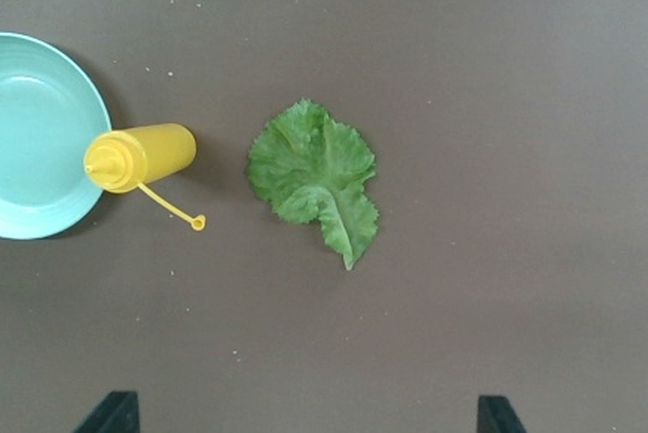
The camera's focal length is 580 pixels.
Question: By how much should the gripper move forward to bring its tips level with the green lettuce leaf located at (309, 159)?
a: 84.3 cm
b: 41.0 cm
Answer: b: 41.0 cm

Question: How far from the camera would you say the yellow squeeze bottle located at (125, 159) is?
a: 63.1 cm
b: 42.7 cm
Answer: b: 42.7 cm

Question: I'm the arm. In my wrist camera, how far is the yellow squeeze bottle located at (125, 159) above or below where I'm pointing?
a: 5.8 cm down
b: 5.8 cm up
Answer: b: 5.8 cm up

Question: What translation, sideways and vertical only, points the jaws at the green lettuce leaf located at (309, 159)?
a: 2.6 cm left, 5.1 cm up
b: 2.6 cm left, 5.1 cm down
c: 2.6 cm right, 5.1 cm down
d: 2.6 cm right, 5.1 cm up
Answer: a: 2.6 cm left, 5.1 cm up

